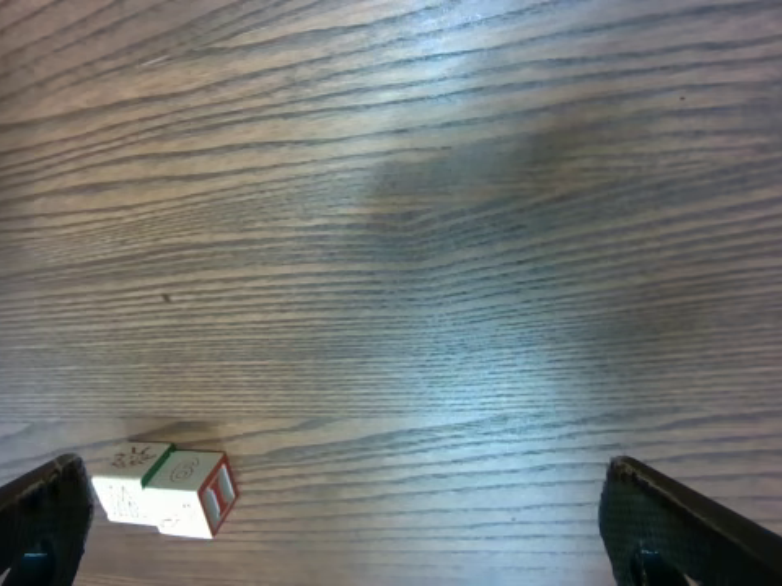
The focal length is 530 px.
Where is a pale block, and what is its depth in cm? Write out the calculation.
Location: (131, 463)
Endpoints: (126, 521), (133, 443)
Apparent size = √((133 − 126)² + (521 − 443)²) = 78 px
Actual size ≈ 3.9 cm
Depth = focal length × actual size / apparent size = 530 × 3.9 / 78 = 26.5 cm
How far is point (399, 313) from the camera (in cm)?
21.3
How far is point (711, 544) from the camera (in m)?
0.067
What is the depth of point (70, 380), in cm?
28.3
